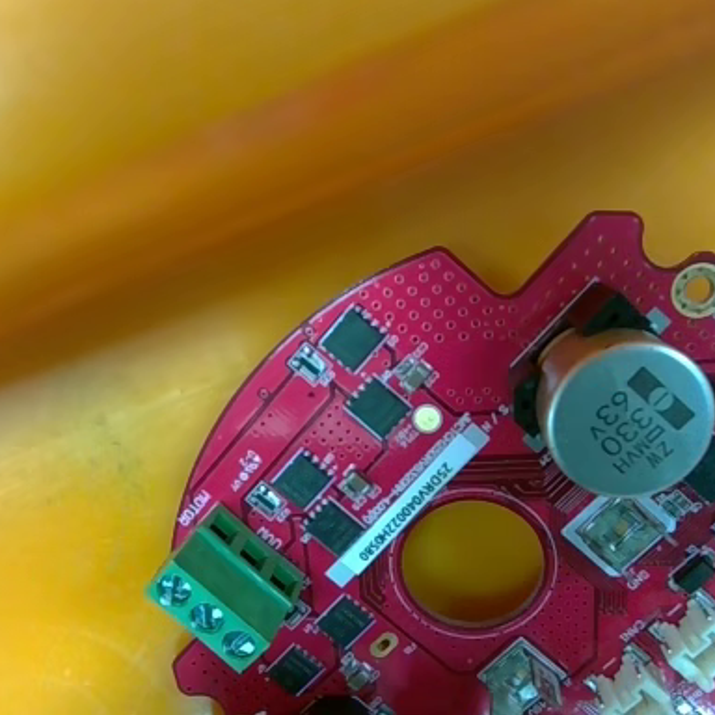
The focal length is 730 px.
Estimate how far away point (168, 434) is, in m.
0.097
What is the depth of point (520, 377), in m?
0.092
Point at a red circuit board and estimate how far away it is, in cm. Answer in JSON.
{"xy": [472, 349], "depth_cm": 9.1}
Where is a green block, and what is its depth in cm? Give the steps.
Pixel: (229, 589)
Edges: (181, 547), (276, 628)
Size in pixels = √((276 − 181)² + (628 − 547)²) = 125 px
True size ≈ 1.6 cm
Depth = focal length × true size ÷ size in pixels = 730 × 1.6 ÷ 125 = 9.3 cm
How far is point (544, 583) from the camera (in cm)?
9.9
